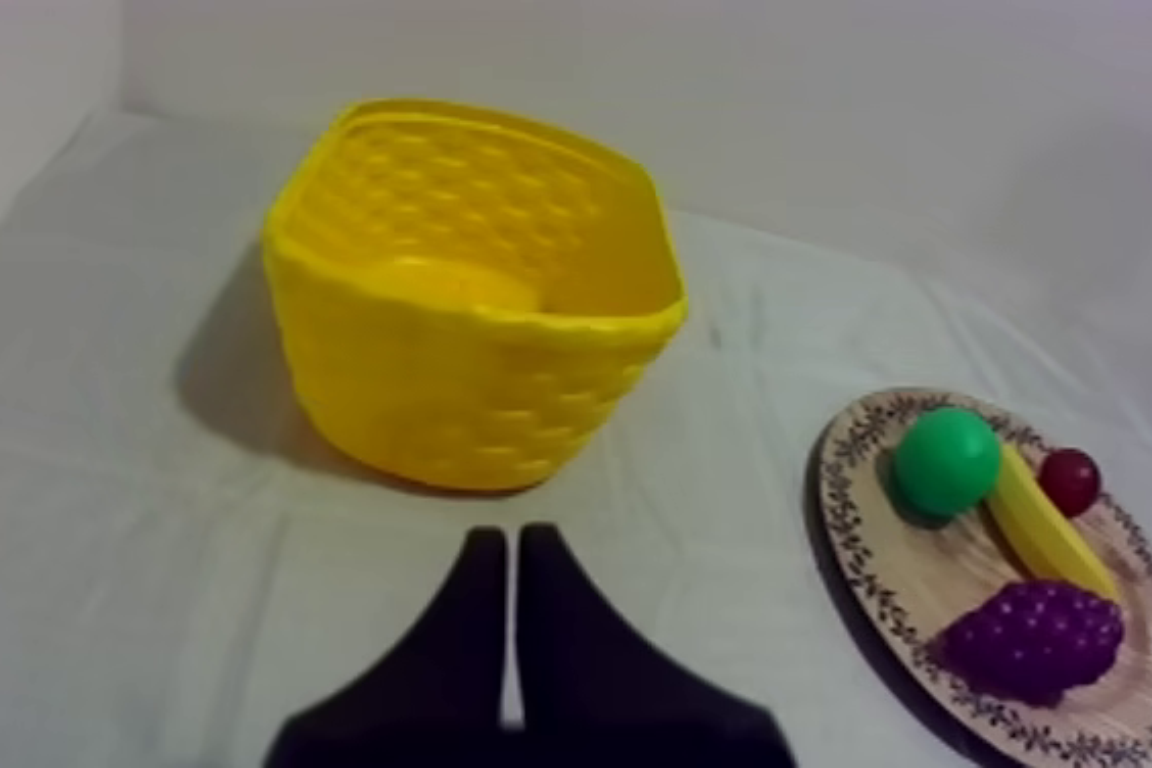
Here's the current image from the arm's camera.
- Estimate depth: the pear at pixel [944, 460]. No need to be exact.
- 41 centimeters or so.
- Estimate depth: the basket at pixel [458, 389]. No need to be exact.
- 33 centimeters or so.
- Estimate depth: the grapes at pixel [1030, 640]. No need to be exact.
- 31 centimeters or so.
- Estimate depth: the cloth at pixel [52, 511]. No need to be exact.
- 32 centimeters or so.
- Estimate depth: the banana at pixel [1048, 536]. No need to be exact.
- 39 centimeters or so.
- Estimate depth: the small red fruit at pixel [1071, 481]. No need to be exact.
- 44 centimeters or so.
